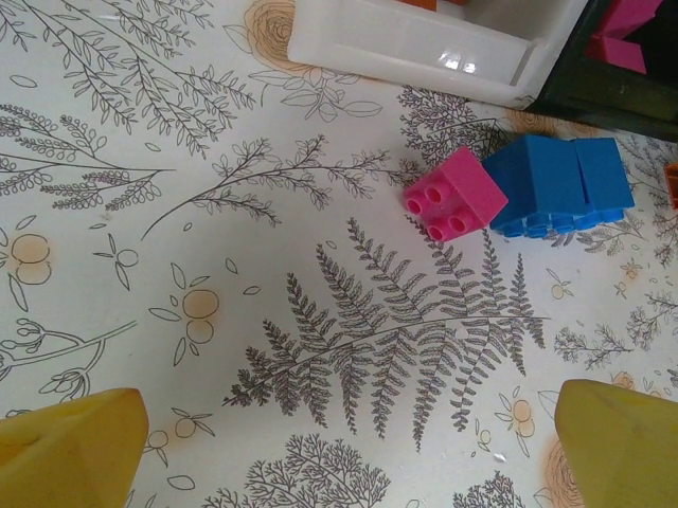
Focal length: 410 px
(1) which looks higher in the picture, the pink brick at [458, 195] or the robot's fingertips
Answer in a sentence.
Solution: The pink brick at [458, 195] is higher in the picture.
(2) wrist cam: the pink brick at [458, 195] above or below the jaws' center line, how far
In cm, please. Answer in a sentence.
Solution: In the wrist view, the vertical jog that puts the tool tip in line with the pink brick at [458, 195] is 2.0 centimetres up.
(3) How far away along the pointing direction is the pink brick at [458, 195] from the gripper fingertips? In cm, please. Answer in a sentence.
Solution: The pink brick at [458, 195] lies ahead of the gripper tips, along the gripper axis, by 9.4 centimetres.
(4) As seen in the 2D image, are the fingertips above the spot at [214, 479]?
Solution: Yes.
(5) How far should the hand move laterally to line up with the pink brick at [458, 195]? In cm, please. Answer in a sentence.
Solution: The side-to-side move that centers the gripper on the pink brick at [458, 195] is 4.5 centimetres to the right.
